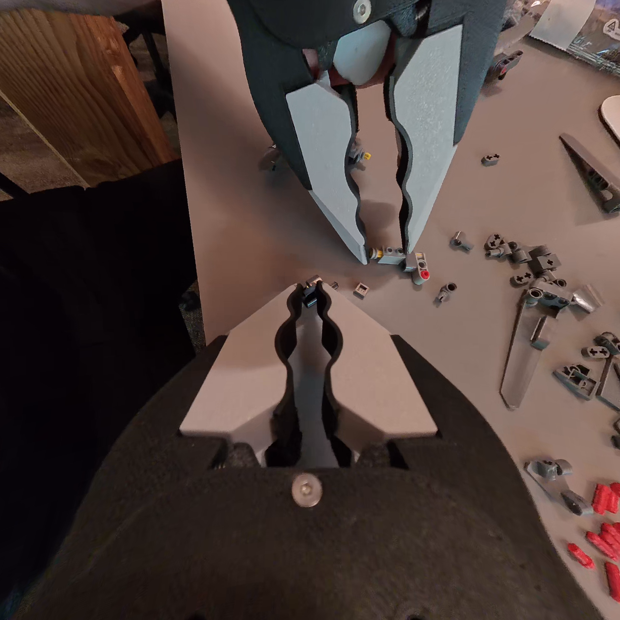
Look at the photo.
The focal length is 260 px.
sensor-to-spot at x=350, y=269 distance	7.1 inches
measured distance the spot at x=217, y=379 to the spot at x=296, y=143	4.3 inches
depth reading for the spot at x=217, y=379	3.0 inches
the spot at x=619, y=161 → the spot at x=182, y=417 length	15.4 inches
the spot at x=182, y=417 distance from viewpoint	2.6 inches
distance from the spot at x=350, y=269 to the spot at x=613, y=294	7.7 inches
